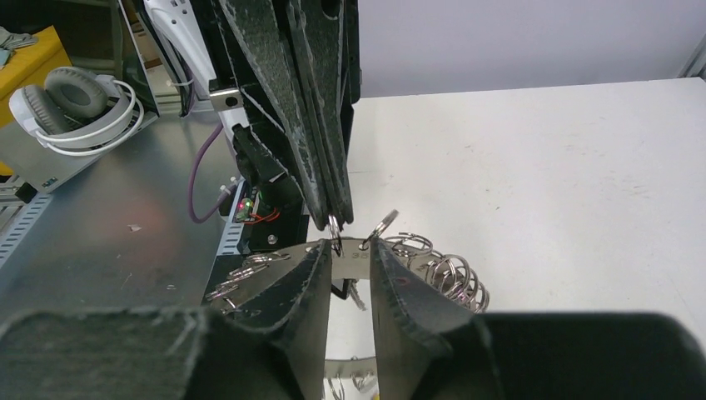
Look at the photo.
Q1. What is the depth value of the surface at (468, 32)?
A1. 26.0 in.

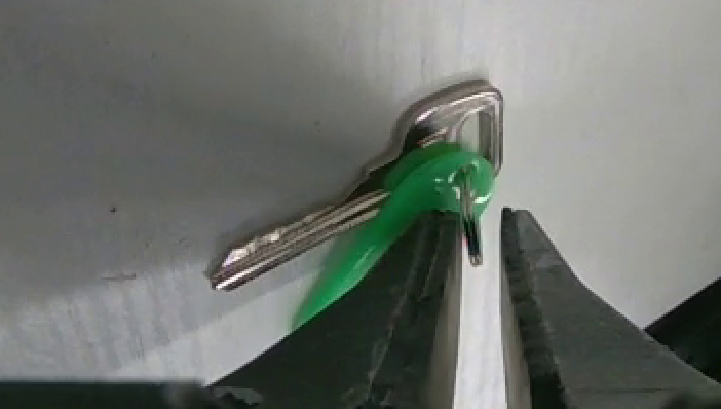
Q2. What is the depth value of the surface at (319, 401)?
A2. 2.9 in.

